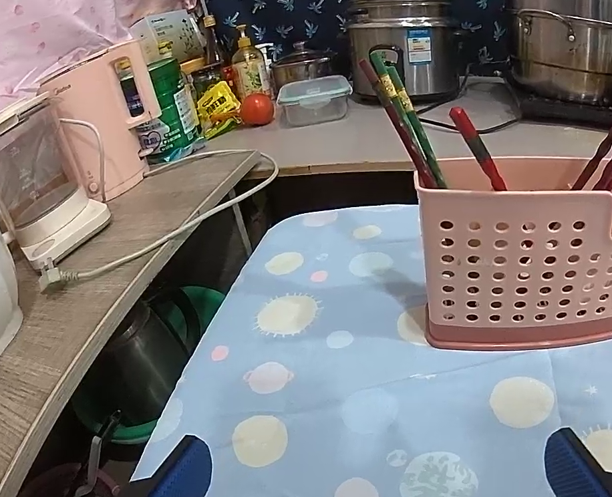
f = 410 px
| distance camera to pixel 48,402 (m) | 0.281 |
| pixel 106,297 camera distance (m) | 0.388 |
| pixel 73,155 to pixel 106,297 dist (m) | 0.313 |
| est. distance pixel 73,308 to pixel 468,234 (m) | 0.389 |
